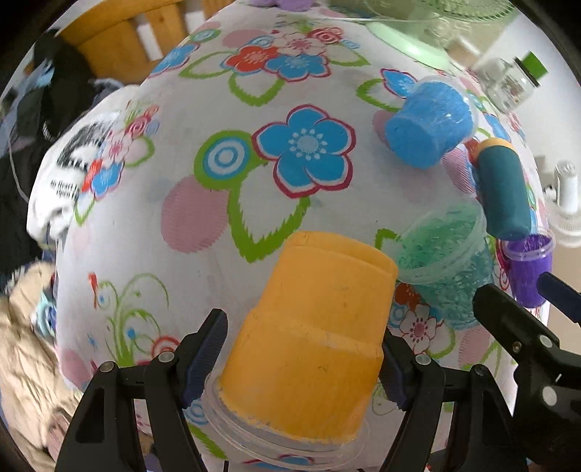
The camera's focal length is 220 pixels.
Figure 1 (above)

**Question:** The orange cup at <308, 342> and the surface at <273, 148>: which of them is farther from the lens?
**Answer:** surface at <273, 148>

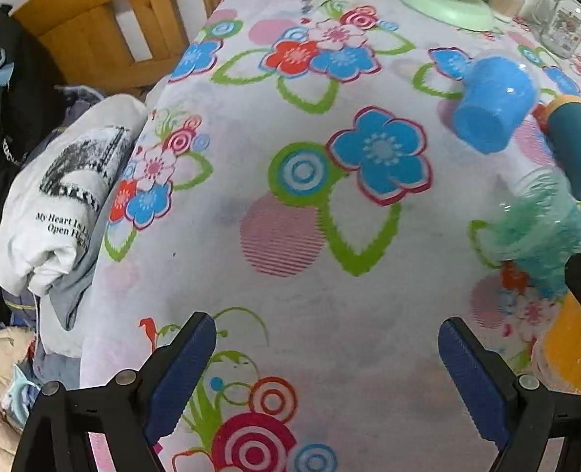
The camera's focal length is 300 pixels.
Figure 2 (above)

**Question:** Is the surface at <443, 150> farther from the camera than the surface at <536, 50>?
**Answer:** no

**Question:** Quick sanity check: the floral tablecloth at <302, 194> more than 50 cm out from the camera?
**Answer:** no

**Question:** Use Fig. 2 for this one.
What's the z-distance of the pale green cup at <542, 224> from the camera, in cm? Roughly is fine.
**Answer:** 13

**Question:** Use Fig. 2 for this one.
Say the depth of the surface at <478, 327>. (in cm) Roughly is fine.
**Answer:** 17

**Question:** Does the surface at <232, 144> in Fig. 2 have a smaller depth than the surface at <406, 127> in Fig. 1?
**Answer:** no

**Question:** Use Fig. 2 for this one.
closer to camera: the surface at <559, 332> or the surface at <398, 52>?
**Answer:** surface at <559, 332>

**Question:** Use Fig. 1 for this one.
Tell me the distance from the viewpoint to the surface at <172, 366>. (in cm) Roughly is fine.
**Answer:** 7

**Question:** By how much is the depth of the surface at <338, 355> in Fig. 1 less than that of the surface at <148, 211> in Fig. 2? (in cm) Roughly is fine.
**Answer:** 15

